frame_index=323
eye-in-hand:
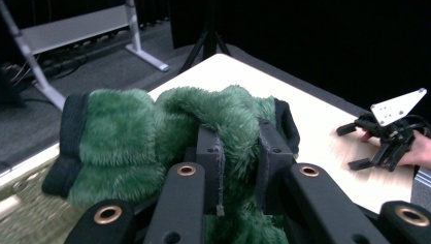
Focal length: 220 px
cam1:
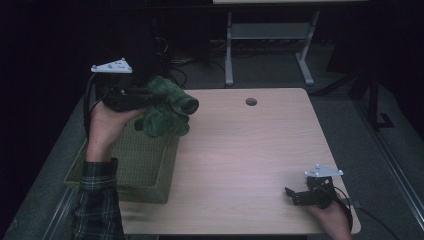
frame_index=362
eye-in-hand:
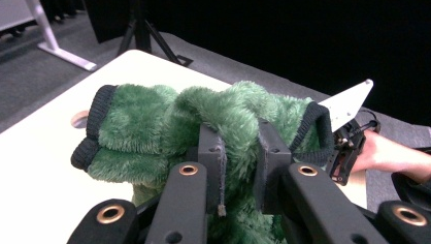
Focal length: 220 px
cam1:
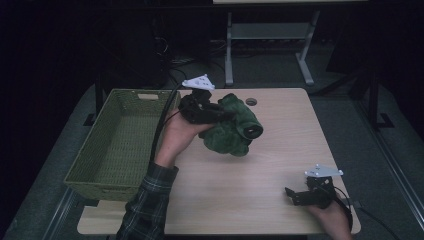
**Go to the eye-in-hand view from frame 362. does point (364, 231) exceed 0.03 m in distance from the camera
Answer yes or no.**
Yes.

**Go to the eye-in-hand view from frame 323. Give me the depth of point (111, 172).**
~0.10 m.

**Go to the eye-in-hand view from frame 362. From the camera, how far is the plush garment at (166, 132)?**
~0.11 m.

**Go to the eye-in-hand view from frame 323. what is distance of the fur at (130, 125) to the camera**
~0.11 m.

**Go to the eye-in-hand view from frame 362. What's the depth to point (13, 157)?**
~0.35 m.

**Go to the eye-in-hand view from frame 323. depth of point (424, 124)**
~0.44 m.

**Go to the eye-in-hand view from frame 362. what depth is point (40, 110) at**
~0.42 m.

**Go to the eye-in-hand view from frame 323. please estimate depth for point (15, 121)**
~1.30 m.

